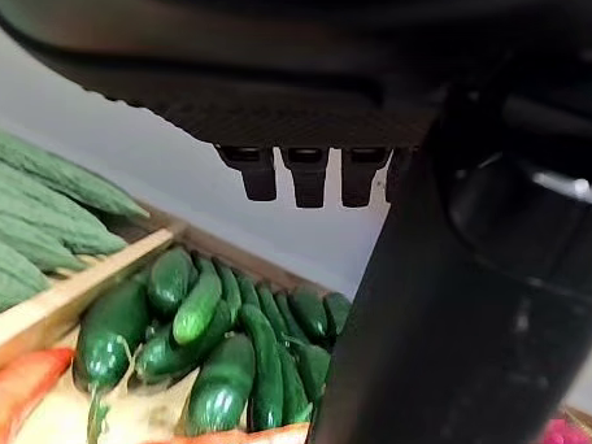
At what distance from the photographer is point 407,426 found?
0.063 m

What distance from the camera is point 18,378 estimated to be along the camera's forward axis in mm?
242

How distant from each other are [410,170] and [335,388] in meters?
0.047

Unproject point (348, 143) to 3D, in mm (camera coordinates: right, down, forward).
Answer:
(12, -17, 88)

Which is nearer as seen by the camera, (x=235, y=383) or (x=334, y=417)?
(x=334, y=417)

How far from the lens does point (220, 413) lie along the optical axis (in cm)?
29.0

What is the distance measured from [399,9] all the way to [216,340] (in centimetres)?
38.0

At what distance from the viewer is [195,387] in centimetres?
31.8

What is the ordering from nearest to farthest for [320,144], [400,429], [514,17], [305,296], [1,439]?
[514,17] < [400,429] < [320,144] < [1,439] < [305,296]

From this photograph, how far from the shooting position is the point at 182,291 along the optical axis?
392 millimetres

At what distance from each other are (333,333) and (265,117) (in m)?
0.452

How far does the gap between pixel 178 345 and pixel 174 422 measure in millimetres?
59

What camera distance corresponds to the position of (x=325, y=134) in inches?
3.23

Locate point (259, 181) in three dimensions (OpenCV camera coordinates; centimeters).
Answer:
(-1.4, -1.6, 16.2)

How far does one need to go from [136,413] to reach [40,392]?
0.063 meters

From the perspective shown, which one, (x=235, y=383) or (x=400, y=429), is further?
(x=235, y=383)

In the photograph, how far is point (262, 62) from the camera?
2.14 inches

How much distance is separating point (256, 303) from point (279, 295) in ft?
0.191

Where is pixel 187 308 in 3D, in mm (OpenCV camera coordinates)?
(-94, 76, 350)

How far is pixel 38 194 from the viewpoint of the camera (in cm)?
48.7

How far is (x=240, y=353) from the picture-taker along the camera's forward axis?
360 mm

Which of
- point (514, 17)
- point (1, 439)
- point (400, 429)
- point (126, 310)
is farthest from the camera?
point (126, 310)
